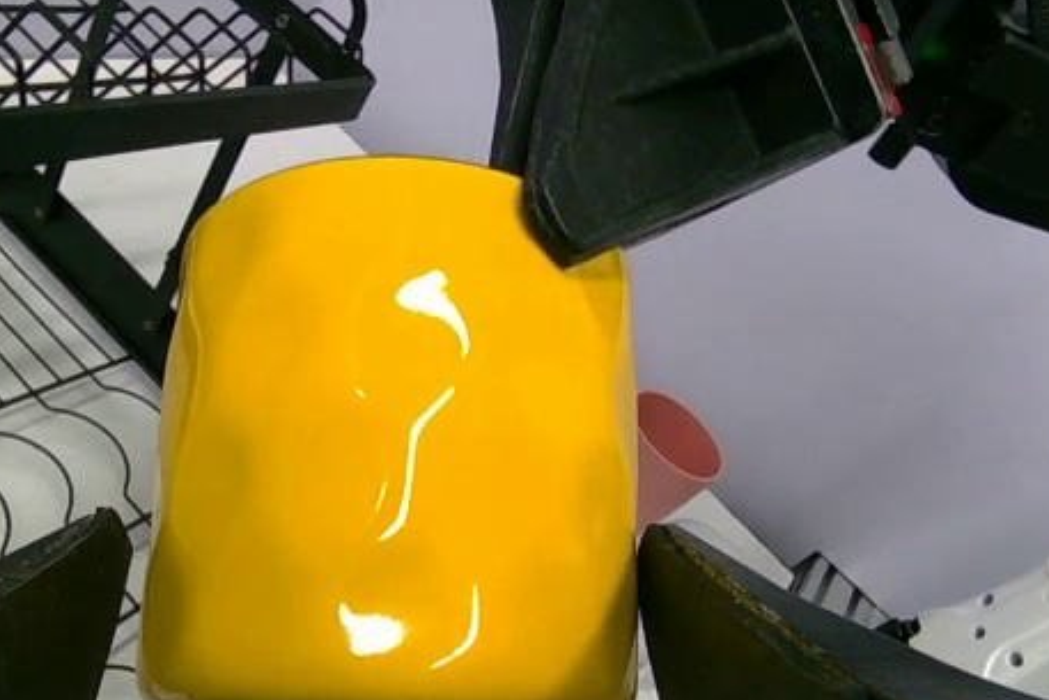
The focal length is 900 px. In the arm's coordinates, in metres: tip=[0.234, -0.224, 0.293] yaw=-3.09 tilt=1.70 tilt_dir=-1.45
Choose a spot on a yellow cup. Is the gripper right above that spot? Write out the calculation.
Yellow cup: at (400, 439)
Spot straight below the gripper: (378, 539)
Offset right in the image ~ -0.010 m, ignoring height (the point only appears right of the landing spot because of the viewpoint)
Offset up in the image ~ -0.006 m, ignoring height (the point only appears above the landing spot because of the viewpoint)
Image right, in the arm's axes = (cos(yaw), sin(yaw)) = (cos(-3.09), sin(-3.09)) = (-0.999, -0.052)
Image up, in the arm's axes = (-sin(yaw), cos(yaw)) = (0.052, -0.999)
Move = offset right * image right + offset up * image up = -0.010 * (-0.999, -0.052) + (-0.006) * (0.052, -0.999) = (0.010, 0.007) m
Target = tip + move = (0.234, -0.224) + (0.010, 0.007) = (0.244, -0.217) m
Distance to move = sqrt(0.010**2 + 0.007**2) = 0.012 m
Lined up (within 0.02 m)? 0.012 < 0.02, so yes
